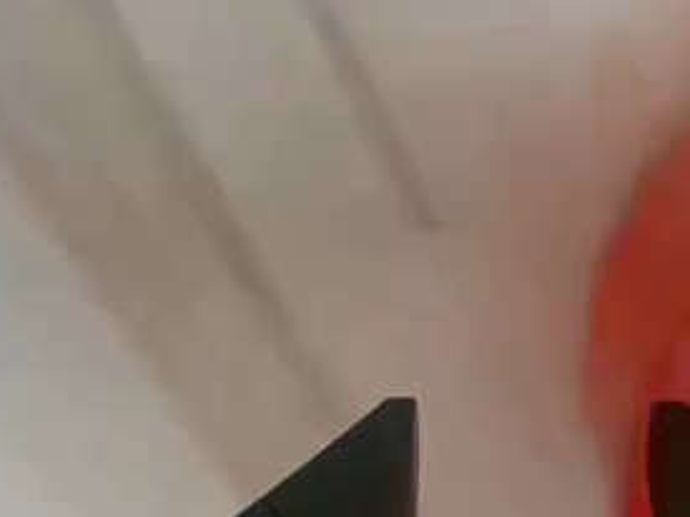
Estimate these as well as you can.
point <568, 11> observed depth (centimeters) = 13.9
distance point <568, 11> to point <377, 503> (centimeters) = 9.9
measured depth of point <287, 252> (centimeters) = 14.8
point <530, 229> depth (from camera) (centimeters) = 15.2
deeper of point <144, 515> and point <412, 81> = point <144, 515>
point <442, 171> z-depth (centimeters) = 14.6
point <377, 503> range from camera (centimeters) = 7.3
